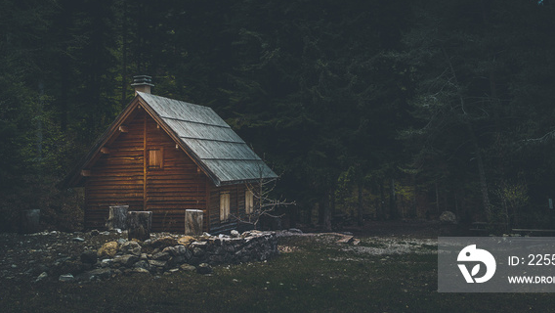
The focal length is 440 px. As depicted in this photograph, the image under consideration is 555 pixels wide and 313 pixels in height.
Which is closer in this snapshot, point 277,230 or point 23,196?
point 23,196

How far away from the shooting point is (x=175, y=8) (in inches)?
1444

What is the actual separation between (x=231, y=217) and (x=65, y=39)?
21.0 m

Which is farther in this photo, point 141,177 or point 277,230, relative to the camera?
point 277,230

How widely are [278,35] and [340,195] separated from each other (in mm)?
19865

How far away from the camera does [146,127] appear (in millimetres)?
20755

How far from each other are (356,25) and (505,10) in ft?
30.2

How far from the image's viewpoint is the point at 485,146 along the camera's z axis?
2797 centimetres

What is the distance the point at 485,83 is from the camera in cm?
2909

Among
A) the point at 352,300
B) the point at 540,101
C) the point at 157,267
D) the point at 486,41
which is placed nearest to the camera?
the point at 352,300

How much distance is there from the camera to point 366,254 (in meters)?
18.7

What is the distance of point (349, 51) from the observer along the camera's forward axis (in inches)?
1138

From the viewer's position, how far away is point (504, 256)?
1727 cm

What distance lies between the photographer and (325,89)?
2757 cm

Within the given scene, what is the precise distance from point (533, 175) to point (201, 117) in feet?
63.7

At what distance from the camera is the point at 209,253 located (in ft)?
49.5

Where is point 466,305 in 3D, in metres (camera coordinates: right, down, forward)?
(4.58, 3.61, 10.68)

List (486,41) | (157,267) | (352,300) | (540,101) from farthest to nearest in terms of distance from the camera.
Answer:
(486,41) > (540,101) > (157,267) > (352,300)

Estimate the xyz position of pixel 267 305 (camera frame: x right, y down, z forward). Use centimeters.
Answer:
(-25, 358, 1067)

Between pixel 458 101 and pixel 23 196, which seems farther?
pixel 458 101

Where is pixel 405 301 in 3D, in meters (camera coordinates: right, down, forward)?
(3.22, 3.64, 11.07)

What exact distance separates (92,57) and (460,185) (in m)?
29.2

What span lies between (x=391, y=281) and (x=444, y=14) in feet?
64.8
